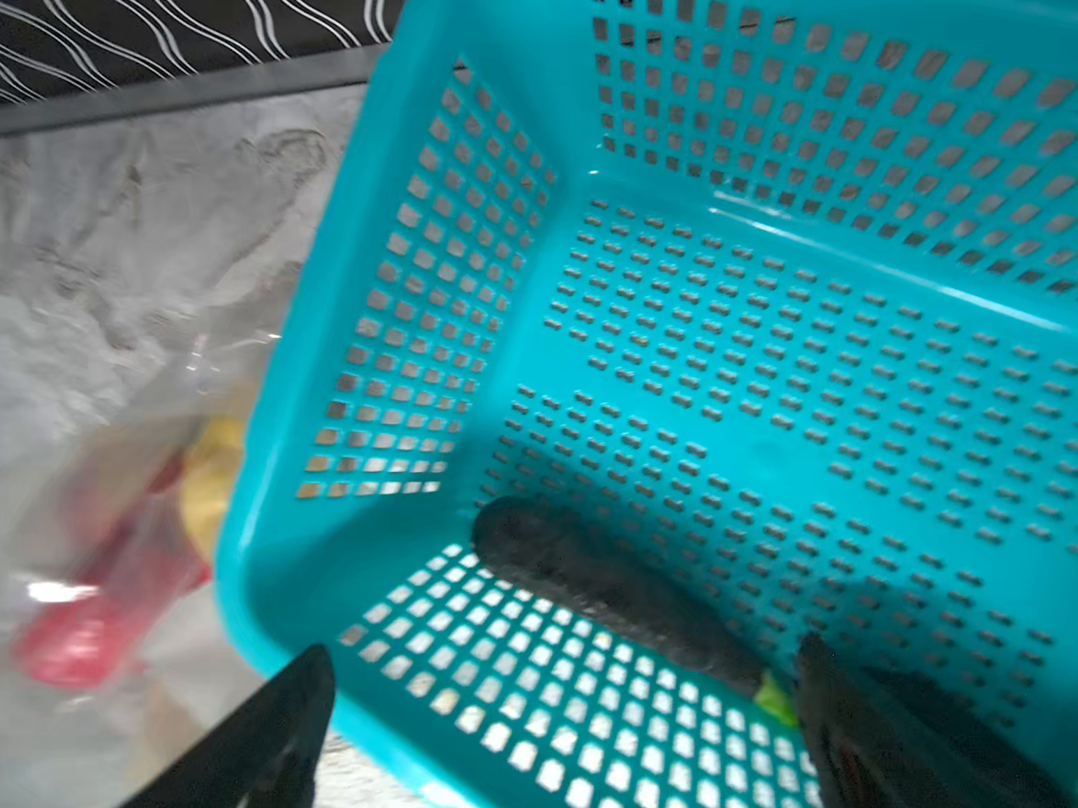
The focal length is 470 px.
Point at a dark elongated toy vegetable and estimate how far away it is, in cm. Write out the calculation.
Pixel: (610, 577)
Endpoints: (476, 518), (754, 652)
Apparent size = √((754 - 476)² + (652 - 518)²) = 309 px
True size ≈ 13.7 cm
Depth = focal length × true size / apparent size = 470 × 13.7 / 309 = 20.8 cm
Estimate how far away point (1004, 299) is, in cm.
19.6
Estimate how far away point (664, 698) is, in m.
0.201
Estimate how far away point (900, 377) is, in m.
0.208
